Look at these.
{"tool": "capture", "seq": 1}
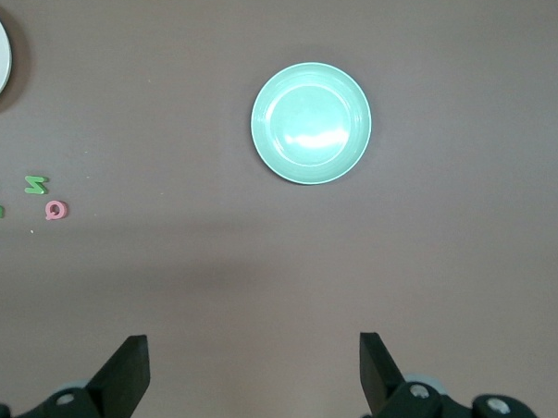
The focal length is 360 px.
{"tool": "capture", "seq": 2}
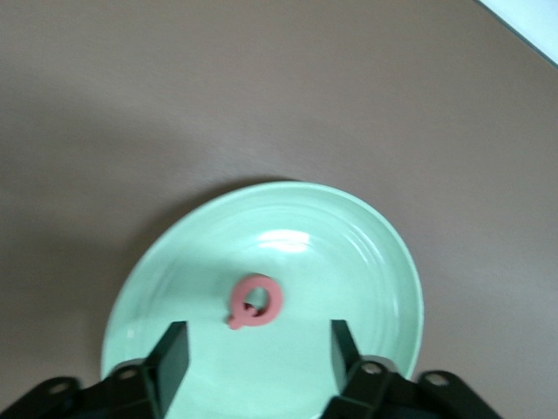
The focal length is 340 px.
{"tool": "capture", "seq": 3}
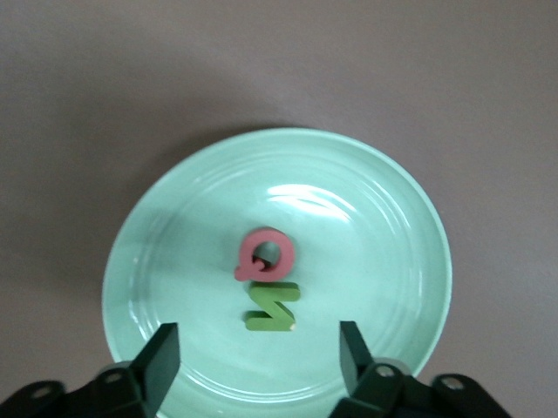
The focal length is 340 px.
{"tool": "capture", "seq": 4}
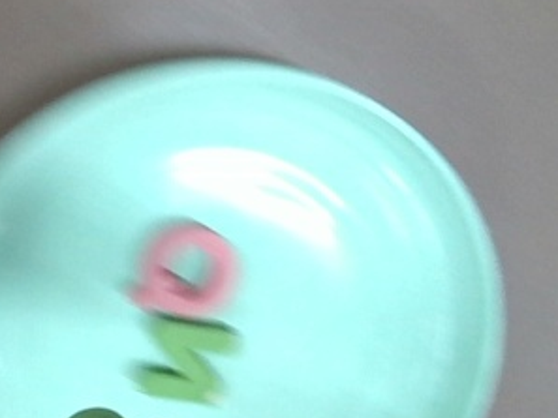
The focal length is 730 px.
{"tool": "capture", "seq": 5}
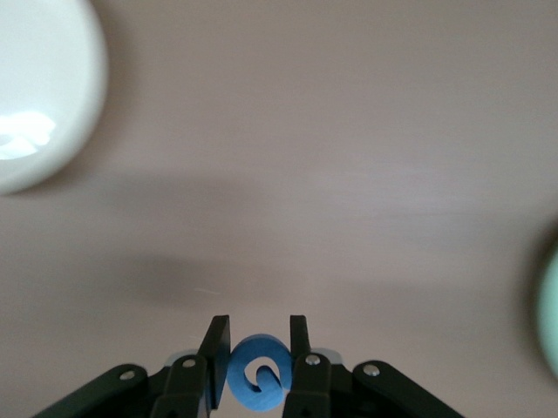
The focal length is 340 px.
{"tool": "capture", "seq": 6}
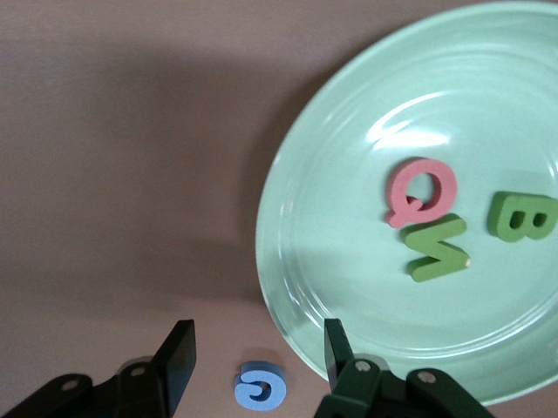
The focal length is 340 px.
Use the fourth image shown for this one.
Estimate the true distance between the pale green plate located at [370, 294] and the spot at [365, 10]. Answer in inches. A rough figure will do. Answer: 4 in
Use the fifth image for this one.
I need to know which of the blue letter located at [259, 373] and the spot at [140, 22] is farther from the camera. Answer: the spot at [140, 22]
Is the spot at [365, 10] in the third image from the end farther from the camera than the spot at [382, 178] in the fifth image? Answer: no
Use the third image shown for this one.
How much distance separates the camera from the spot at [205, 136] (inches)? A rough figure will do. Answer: 7 in
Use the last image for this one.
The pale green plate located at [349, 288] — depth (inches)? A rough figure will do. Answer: 7 in
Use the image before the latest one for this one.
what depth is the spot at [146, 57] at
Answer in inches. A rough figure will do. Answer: 11 in
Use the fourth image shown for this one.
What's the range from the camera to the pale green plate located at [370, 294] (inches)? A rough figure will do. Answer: 11 in
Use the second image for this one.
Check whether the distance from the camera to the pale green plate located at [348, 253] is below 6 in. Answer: no
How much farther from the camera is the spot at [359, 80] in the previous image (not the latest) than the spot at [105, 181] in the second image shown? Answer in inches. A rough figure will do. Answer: 4 in
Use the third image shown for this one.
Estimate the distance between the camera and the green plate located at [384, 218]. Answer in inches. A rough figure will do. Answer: 8 in
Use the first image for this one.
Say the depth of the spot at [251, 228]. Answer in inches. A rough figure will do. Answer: 25 in
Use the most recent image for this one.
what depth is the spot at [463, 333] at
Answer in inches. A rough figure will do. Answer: 7 in
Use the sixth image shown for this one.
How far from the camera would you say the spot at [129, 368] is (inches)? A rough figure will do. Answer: 4 in
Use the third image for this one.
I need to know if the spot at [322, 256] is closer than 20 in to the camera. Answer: yes
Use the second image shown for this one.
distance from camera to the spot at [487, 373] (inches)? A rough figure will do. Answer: 12 in
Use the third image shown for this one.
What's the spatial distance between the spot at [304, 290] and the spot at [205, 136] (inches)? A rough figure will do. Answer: 4 in
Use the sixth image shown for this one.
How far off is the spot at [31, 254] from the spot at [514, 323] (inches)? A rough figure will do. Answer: 10 in
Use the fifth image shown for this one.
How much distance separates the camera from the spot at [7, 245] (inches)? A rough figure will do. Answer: 11 in
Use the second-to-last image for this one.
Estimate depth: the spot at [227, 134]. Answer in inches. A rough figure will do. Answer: 11 in
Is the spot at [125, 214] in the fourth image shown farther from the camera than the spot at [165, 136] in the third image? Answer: yes
